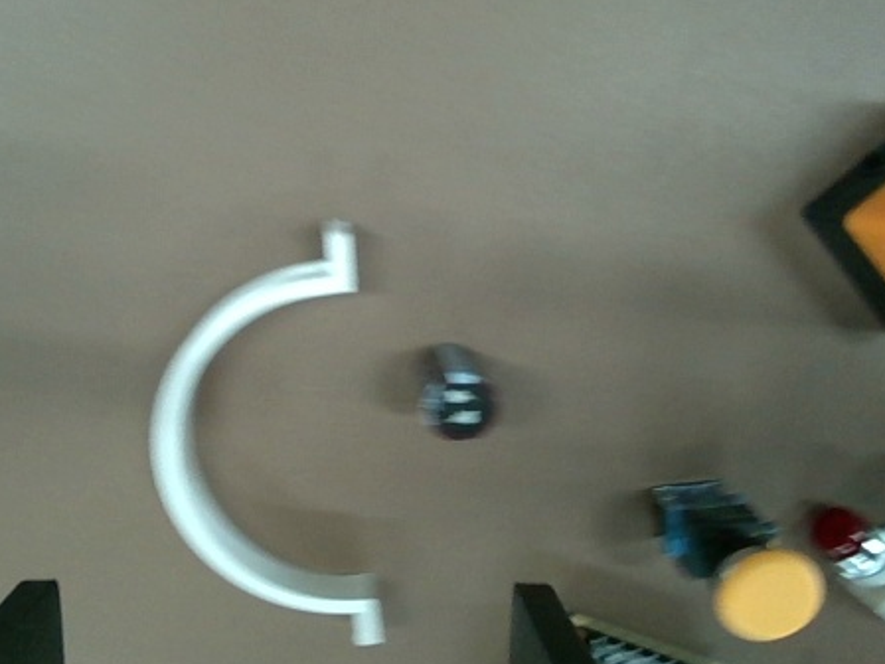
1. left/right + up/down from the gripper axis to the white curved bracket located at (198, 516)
It's 2.0 inches to the left and 1.4 inches down in the gripper's frame.
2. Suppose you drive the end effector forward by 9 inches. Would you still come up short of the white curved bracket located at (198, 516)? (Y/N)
N
